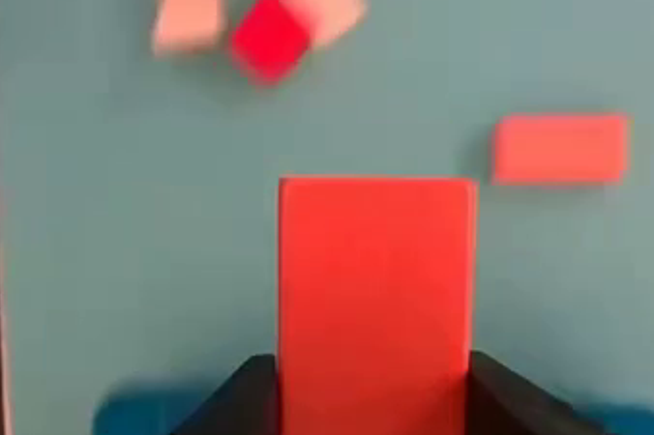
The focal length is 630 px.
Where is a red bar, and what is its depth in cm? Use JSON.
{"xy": [374, 234], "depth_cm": 10.1}
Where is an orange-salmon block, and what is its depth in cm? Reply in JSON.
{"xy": [550, 149], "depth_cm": 30.9}
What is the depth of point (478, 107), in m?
0.325
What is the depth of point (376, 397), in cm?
10.4
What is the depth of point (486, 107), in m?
0.325
